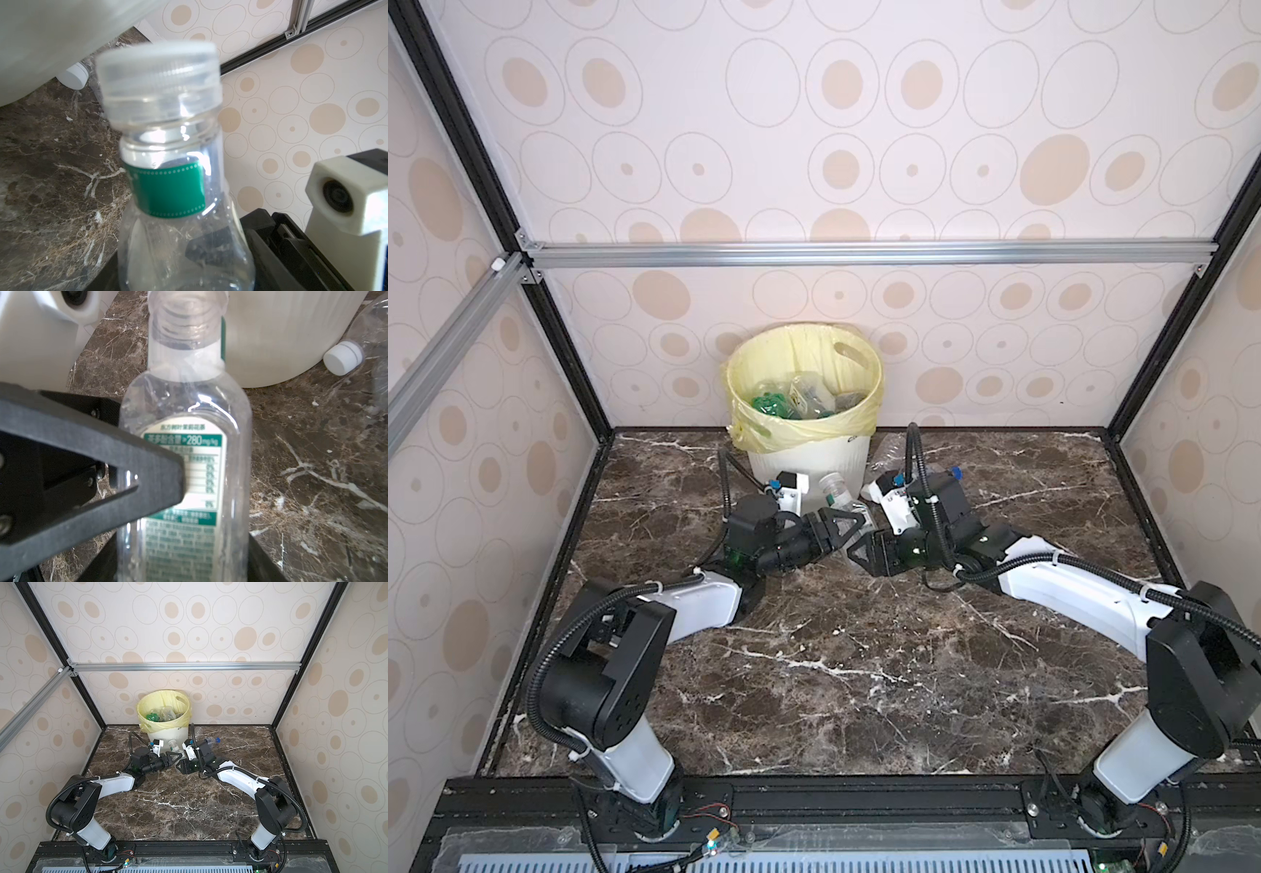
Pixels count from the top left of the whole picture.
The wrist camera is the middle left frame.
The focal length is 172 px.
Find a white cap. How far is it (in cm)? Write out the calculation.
Pixel: (343, 354)
Opposite edges: (335, 345), (352, 369)
Size in the image = √((352 - 335)² + (369 - 345)²) = 29 px
Real size ≈ 3.2 cm
Depth = focal length × real size / size in the image = 172 × 3.2 / 29 = 19.0 cm
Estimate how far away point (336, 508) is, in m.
0.177
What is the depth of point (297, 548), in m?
0.181
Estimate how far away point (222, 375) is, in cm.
7.2
